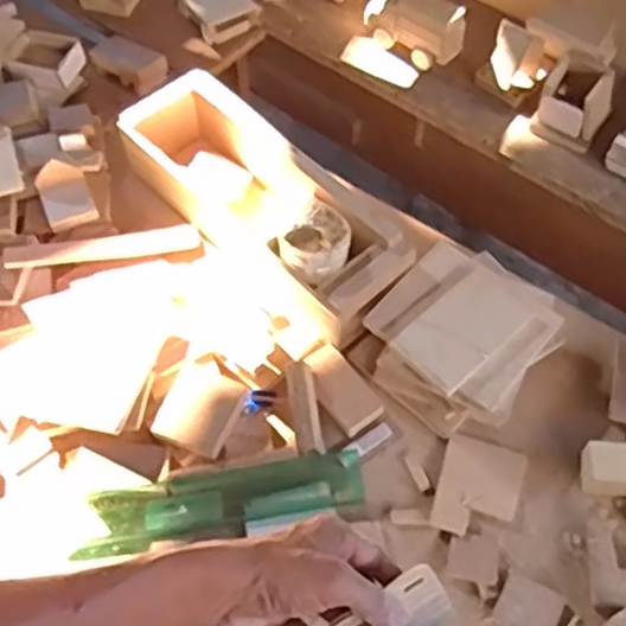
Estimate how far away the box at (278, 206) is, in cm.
82.9
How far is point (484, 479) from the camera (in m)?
0.707
